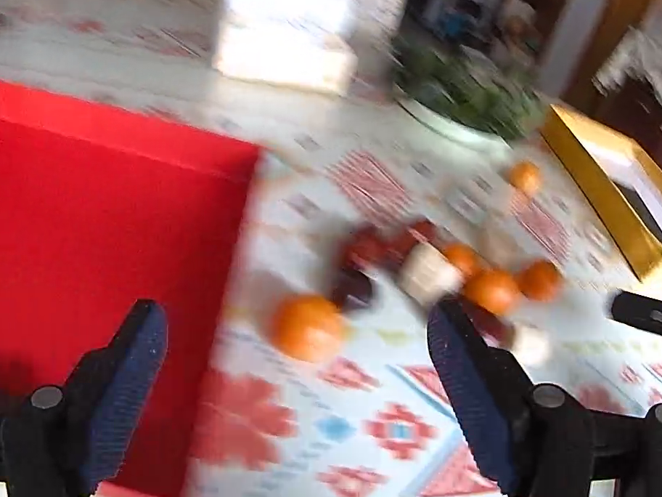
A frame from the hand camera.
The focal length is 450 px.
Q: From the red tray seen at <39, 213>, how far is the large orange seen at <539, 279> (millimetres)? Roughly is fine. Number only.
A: 351
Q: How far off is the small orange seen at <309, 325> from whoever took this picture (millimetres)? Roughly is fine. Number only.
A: 211
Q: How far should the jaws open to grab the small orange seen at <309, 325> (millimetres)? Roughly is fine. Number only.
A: 36
